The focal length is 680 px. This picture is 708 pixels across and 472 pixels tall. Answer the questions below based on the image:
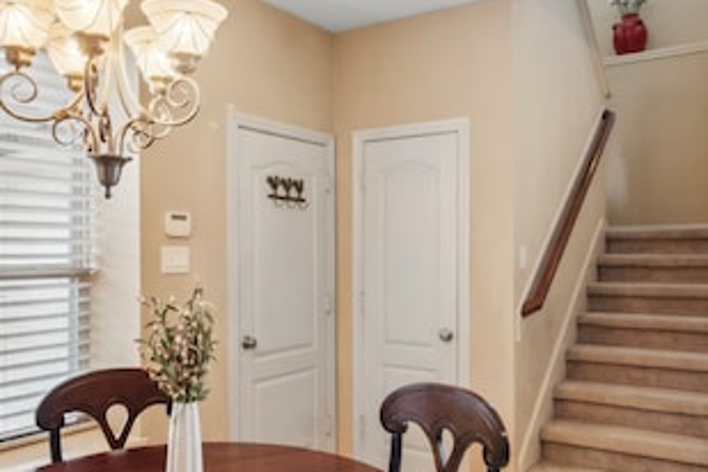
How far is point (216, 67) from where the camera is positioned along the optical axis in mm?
3212

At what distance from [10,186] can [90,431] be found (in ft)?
3.43

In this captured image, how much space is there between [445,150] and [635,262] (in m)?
1.97

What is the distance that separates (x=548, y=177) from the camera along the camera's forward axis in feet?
13.4

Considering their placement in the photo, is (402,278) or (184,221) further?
(402,278)

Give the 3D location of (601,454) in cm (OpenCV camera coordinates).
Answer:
(126, 113, 364)

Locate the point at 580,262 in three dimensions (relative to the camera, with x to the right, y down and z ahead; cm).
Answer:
(150, 18, 473)

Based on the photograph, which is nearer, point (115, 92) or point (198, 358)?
point (198, 358)

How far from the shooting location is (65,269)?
2711 mm

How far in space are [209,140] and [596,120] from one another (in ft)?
10.0

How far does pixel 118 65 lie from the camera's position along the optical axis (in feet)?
8.75

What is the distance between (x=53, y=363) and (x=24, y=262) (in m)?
0.44

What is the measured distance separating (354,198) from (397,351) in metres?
0.91

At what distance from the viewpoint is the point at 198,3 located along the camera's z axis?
163 centimetres

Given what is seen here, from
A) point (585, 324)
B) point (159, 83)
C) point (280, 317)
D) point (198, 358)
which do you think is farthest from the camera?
point (585, 324)

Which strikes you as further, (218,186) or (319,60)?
(319,60)

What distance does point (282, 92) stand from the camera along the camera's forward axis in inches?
144

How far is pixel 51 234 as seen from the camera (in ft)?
8.83

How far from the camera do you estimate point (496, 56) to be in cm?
361

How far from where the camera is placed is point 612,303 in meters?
4.70

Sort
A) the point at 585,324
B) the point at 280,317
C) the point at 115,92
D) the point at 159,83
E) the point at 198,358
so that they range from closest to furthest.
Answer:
the point at 198,358 → the point at 159,83 → the point at 115,92 → the point at 280,317 → the point at 585,324

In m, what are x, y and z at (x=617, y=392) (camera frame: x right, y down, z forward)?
(1.41, 0.85, 3.84)

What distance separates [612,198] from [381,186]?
2740 millimetres
